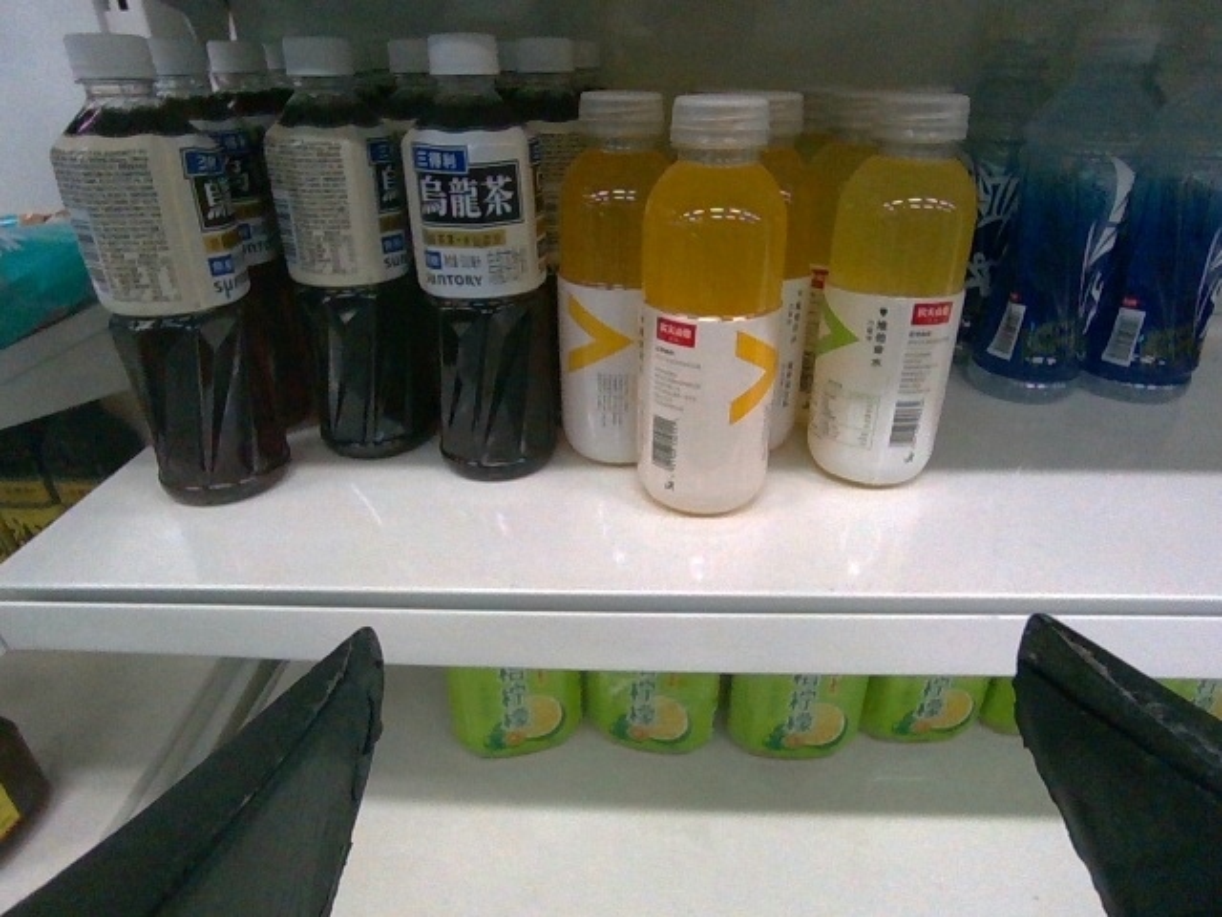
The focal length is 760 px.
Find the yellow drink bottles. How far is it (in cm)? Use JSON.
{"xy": [711, 306], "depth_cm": 32.1}
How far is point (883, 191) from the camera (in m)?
0.340
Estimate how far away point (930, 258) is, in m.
0.341
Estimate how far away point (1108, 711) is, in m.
0.080
